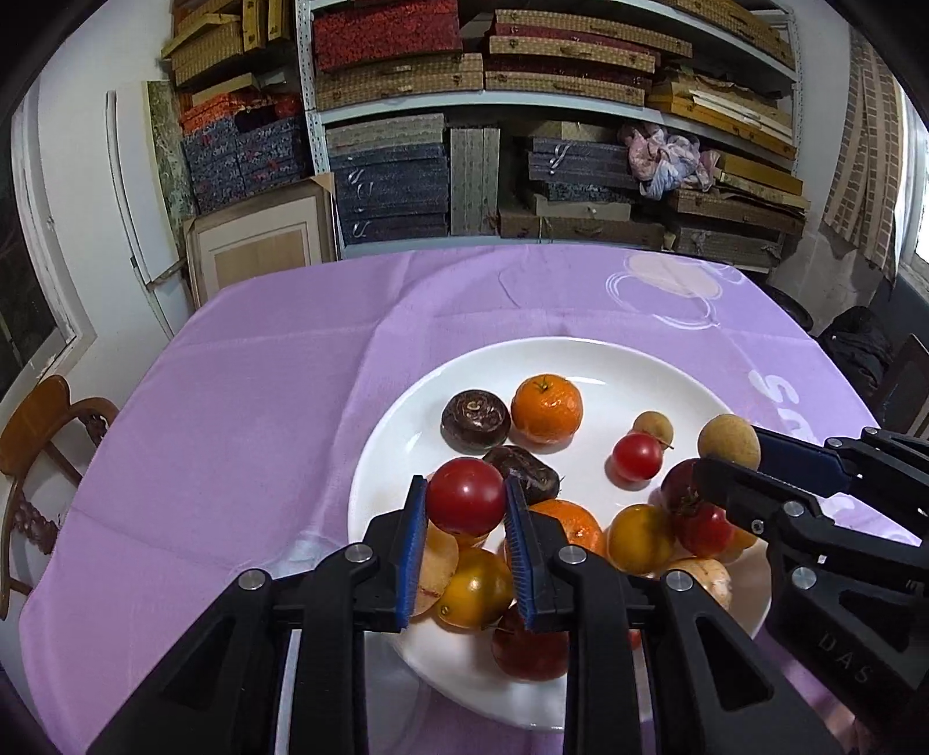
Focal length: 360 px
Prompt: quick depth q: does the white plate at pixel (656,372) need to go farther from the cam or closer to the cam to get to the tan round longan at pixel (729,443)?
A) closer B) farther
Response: A) closer

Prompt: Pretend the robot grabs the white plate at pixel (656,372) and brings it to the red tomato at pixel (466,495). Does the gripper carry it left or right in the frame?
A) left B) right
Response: A) left

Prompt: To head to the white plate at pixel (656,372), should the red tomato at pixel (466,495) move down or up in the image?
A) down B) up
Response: B) up

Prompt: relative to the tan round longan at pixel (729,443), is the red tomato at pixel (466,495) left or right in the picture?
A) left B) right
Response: A) left

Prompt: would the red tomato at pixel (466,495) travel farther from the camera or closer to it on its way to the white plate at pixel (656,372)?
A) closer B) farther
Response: B) farther

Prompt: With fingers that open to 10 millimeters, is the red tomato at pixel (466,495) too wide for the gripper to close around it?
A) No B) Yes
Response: B) Yes

